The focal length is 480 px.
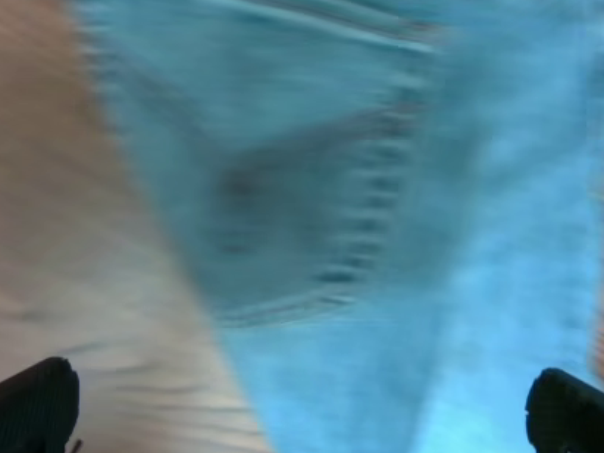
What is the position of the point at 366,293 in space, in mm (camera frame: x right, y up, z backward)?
(34, -35, -253)

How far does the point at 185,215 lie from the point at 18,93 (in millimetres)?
94

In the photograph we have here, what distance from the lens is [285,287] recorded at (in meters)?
0.253

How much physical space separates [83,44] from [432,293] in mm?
207

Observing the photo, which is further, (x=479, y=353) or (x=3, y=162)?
(x=479, y=353)

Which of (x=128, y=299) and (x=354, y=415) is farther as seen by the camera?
(x=354, y=415)

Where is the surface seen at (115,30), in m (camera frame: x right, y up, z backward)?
(-0.082, 0.086, -0.207)

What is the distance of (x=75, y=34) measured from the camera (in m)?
0.209

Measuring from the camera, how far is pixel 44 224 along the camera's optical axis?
0.793 ft

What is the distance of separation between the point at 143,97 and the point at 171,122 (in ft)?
0.054

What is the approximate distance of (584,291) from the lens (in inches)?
9.90

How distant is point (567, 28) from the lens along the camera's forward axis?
0.670 ft

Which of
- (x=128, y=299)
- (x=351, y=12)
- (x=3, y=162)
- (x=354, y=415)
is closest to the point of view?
(x=351, y=12)

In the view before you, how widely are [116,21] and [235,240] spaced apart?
114 mm

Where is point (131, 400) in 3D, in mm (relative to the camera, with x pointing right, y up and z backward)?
(-100, -102, -282)

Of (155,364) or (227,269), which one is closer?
(227,269)

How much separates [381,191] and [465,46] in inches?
2.96

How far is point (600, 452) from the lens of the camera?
7.4cm

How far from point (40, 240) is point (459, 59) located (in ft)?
0.730

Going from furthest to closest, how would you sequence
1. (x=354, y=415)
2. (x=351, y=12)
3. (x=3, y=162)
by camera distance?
(x=354, y=415) → (x=3, y=162) → (x=351, y=12)

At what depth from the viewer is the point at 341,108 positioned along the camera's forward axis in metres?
0.219

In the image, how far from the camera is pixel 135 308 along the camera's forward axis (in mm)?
259

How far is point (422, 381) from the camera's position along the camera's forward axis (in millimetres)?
274
